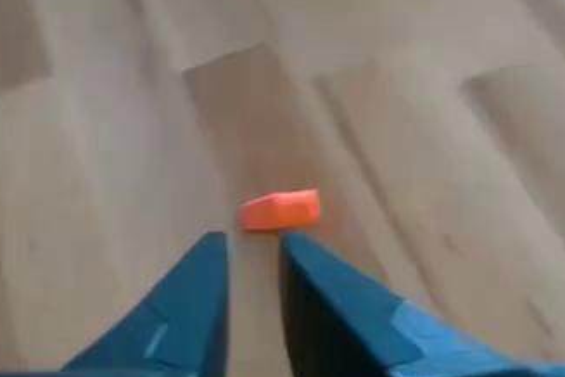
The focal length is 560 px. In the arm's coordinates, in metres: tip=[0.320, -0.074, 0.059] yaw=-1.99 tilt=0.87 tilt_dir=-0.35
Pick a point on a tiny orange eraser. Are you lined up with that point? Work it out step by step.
Tiny orange eraser: pixel (280, 210)
Where the gripper would land if lowered straight down: (259, 327)
Error right in the image: about 0.008 m
Error up in the image: about 0.036 m
Image right, in the arm's axes = (cos(yaw), sin(yaw)) = (cos(-1.99), sin(-1.99)) = (-0.407, -0.913)
Image up, in the arm's axes = (-sin(yaw), cos(yaw)) = (0.913, -0.407)
Move = error right * image right + error up * image up = 0.008 * (-0.407, -0.913) + 0.036 * (0.913, -0.407) = (0.030, -0.022) m
Target = tip + move = (0.320, -0.074) + (0.030, -0.022) = (0.350, -0.096) m
Distance to move = sqrt(0.030^2 + (-0.022)^2) = 0.037 m
Lined up (within 0.02 m)? 0.037 >= 0.02, so no
